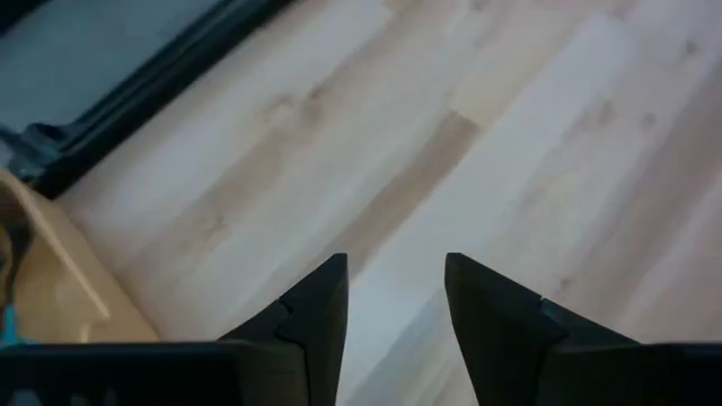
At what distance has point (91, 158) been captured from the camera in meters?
0.292

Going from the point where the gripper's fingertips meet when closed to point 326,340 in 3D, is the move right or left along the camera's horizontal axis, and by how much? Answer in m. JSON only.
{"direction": "left", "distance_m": 0.018}

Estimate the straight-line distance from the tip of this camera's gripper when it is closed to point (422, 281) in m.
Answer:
0.120

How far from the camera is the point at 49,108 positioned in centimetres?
32.9

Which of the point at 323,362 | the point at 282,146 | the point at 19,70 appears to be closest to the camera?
the point at 323,362

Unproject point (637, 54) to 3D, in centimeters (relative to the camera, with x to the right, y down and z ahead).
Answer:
(20.4, -11.3, 27.0)

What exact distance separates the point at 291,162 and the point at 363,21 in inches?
5.93

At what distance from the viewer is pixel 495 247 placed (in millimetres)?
226

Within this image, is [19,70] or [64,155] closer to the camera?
[64,155]

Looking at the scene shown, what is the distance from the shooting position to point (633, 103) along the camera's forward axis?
254 millimetres

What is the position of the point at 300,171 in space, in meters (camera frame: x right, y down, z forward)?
(-0.047, -0.025, 0.268)

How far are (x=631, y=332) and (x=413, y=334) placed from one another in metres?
0.118

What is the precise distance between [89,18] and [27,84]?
93mm

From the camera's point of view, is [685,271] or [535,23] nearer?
[685,271]

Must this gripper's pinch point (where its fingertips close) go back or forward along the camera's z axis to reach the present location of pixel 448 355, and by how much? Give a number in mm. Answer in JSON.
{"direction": "forward", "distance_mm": 95}

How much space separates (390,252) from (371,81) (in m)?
0.143

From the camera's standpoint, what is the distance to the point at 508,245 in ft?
0.740

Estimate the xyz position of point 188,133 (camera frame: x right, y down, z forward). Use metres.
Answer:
(-0.143, -0.059, 0.297)

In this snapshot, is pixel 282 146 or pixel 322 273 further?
pixel 282 146

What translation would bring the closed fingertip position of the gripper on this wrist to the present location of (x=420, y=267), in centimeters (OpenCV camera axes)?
(2.4, 1.9, 11.8)

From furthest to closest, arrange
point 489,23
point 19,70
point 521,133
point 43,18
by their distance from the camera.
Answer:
1. point 43,18
2. point 19,70
3. point 489,23
4. point 521,133

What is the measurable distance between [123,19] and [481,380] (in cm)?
46.3

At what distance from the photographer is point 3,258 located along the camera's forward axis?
23.4cm

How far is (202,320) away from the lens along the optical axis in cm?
23.2

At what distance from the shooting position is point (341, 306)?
8.8 centimetres

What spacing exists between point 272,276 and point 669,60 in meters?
0.322

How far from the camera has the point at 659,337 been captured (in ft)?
0.636
